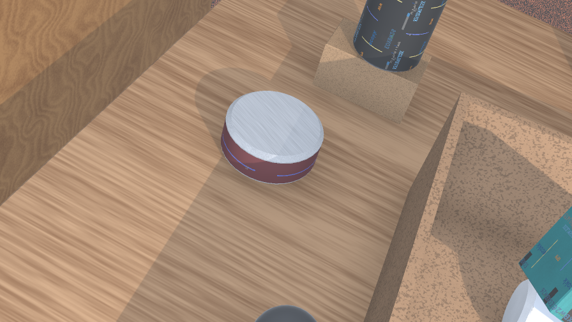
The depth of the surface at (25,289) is fifty-one centimetres.
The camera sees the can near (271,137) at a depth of sixty-two centimetres.
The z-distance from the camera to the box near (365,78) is seventy centimetres.
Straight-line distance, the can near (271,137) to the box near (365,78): thirteen centimetres.
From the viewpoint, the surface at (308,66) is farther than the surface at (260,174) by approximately thirteen centimetres.
